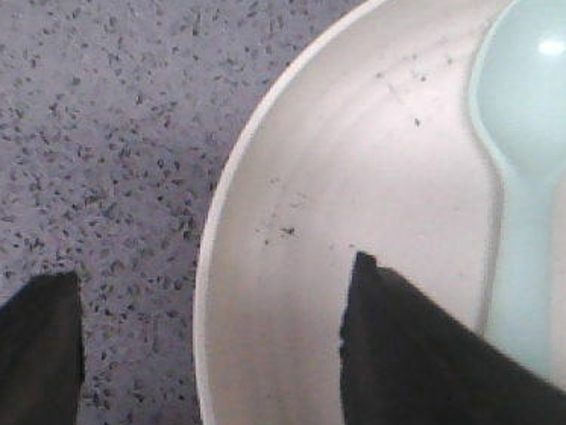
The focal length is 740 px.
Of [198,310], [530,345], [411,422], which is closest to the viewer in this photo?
[411,422]

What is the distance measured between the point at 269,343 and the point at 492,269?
6.3cm

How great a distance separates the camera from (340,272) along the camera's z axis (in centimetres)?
20.7

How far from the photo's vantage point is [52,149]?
0.703 ft

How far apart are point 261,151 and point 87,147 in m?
0.06

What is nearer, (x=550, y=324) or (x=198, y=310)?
(x=198, y=310)

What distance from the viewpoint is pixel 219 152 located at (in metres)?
0.22

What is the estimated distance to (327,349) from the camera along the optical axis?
20.3 centimetres

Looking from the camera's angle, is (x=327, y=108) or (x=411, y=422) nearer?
(x=411, y=422)

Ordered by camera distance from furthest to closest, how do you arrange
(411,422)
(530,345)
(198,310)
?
(530,345)
(198,310)
(411,422)

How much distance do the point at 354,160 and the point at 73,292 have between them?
0.372ft

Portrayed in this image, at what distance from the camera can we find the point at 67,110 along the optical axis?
21.7 centimetres

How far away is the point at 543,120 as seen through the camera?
0.21 m

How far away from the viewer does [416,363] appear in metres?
0.10

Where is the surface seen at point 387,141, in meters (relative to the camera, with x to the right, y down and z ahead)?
(0.029, -0.020, 0.214)

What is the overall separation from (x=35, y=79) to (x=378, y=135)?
0.10 meters

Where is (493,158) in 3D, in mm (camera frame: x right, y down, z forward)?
(57, -15, 210)

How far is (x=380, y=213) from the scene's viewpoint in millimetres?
210

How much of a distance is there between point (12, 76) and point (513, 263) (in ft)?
0.50

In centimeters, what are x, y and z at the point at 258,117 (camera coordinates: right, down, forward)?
(-0.6, -2.4, 18.8)

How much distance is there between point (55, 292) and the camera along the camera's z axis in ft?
0.35

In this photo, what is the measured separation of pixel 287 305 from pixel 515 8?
0.10 m

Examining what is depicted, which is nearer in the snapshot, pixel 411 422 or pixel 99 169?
pixel 411 422
